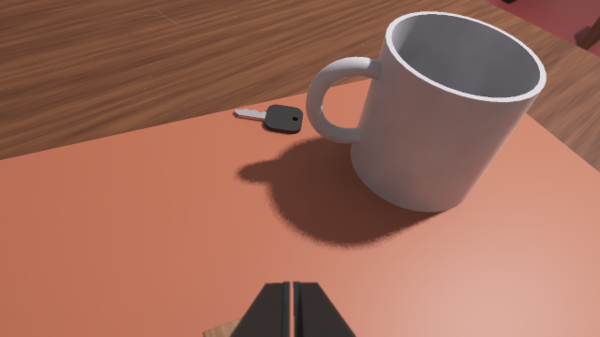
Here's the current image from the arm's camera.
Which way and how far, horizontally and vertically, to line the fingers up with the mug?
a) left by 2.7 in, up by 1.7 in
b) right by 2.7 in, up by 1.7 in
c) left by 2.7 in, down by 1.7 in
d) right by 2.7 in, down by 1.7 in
b
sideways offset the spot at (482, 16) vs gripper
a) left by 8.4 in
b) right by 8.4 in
b
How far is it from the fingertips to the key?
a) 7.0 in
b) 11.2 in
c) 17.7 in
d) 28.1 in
a
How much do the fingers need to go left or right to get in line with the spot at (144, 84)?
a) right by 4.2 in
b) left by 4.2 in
b
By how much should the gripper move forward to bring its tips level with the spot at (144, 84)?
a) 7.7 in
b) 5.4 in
a
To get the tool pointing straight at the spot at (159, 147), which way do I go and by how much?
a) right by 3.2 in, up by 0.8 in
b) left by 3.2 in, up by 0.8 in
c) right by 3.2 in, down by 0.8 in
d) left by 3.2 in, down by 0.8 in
b
